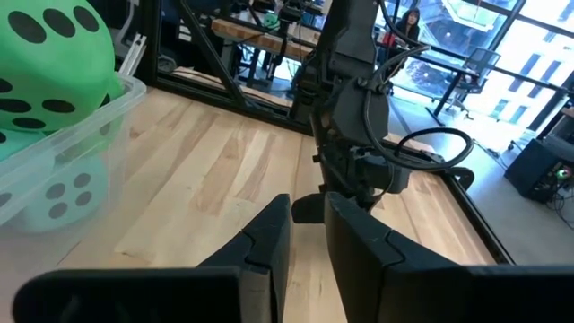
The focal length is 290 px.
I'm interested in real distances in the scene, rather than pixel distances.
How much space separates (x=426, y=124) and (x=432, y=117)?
524mm

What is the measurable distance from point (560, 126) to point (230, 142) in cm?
426.7

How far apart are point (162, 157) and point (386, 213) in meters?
0.382

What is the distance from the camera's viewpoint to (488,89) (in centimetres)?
444.0

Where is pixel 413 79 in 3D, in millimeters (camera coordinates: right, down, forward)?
(2008, -1265, 4563)

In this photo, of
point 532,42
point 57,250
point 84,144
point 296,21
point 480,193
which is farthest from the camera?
point 532,42

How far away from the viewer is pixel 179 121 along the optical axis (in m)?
0.568

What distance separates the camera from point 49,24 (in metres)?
0.168

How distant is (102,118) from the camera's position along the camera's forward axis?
9.67 inches

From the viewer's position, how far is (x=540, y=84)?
167.32 inches

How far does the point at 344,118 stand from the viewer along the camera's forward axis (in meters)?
0.296

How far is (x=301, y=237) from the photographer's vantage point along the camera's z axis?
15.74 inches

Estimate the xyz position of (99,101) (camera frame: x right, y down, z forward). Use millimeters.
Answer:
(-129, -40, 201)

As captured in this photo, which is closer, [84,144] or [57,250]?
[84,144]

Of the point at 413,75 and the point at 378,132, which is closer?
the point at 378,132

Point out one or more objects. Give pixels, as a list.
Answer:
- clear bin (90, 126)

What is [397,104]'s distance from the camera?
439.8 cm

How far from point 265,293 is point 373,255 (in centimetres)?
2.5
